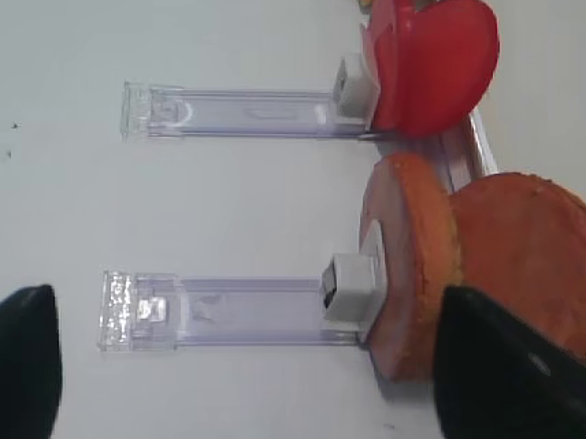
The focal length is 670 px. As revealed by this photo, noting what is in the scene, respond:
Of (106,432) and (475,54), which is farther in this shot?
(475,54)

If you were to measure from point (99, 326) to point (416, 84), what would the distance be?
0.674 ft

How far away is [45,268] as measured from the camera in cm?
33.5

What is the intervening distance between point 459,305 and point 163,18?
1.218ft

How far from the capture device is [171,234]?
353mm

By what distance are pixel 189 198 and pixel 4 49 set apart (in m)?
0.162

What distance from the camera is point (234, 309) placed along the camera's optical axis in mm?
336

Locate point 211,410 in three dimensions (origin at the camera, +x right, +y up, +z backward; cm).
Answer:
(-3.7, -8.6, -31.1)

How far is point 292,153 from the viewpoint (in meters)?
0.389

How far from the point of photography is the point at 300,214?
1.212 ft

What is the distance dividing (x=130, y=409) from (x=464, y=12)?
10.37 inches

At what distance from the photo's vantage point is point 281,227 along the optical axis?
36.4cm

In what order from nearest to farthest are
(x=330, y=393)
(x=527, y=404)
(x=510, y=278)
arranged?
(x=527, y=404)
(x=510, y=278)
(x=330, y=393)

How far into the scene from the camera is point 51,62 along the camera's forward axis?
0.404 metres

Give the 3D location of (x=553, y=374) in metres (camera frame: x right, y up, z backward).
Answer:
(0.033, -0.019, -0.091)

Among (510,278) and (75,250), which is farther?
(75,250)

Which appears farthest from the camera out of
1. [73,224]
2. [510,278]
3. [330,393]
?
[73,224]

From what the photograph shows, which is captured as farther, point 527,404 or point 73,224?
point 73,224

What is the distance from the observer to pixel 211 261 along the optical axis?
0.348m

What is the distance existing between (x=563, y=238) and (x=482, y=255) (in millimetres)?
34

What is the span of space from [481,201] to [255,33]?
19.9 centimetres

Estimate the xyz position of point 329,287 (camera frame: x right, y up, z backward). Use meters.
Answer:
(0.016, -0.031, -0.314)

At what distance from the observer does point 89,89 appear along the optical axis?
0.396m
